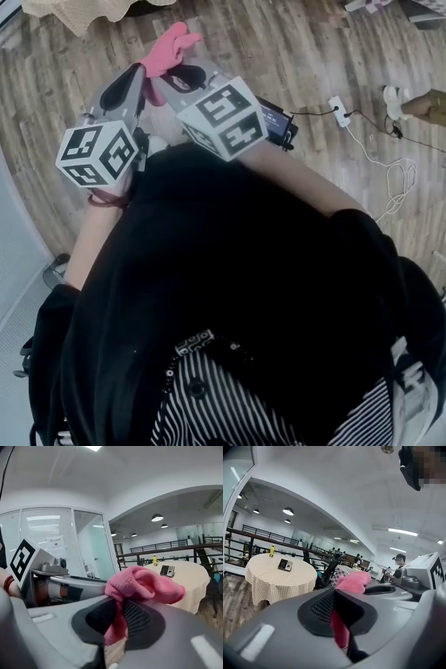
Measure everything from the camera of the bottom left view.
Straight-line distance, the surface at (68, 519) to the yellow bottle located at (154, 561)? From the surface at (68, 519) to the yellow bottle located at (154, 561) it is 6.9 feet.
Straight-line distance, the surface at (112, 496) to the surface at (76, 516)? From the surface at (112, 496) to the surface at (76, 516) it is 4.6 feet.
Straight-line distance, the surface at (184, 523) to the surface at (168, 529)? From the surface at (184, 523) to the surface at (168, 529) it is 5.5 feet.
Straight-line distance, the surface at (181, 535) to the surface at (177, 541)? From the surface at (181, 535) to the surface at (177, 541) it is 2.7 feet.
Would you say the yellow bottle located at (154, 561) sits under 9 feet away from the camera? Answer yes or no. Yes
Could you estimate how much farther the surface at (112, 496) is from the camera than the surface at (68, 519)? Taking the surface at (68, 519) as the reference, the surface at (112, 496) is farther away by 1.8 feet.
